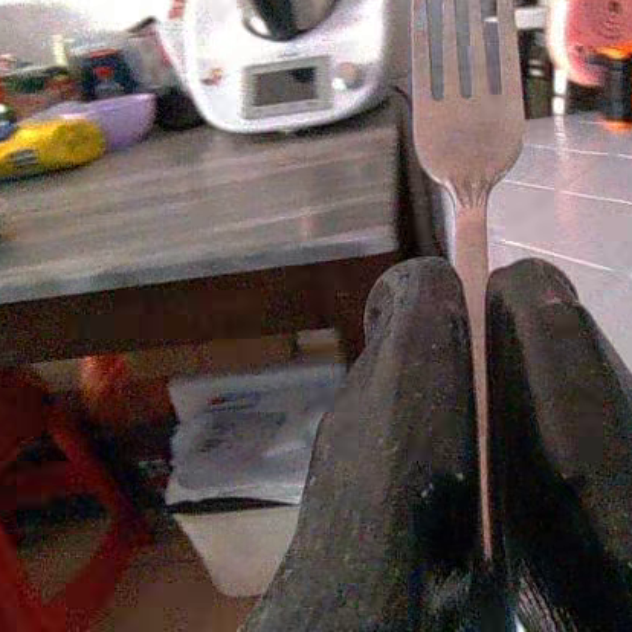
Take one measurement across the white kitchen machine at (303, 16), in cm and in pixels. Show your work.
Physical size ≈ 30.4 cm
Edges: (182, 16), (388, 16)
Apparent size = 388 - 182 = 206 px
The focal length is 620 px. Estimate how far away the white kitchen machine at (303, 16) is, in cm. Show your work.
Depth = focal length * physical size / apparent size = 620 * 30.4 / 206 = 91.5 cm
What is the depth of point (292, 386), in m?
1.087
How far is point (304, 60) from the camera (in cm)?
84.4
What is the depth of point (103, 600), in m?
1.009
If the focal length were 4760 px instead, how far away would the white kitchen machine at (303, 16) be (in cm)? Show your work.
Depth = focal length * physical size / apparent size = 4760 * 30.4 / 206 = 702.4 cm
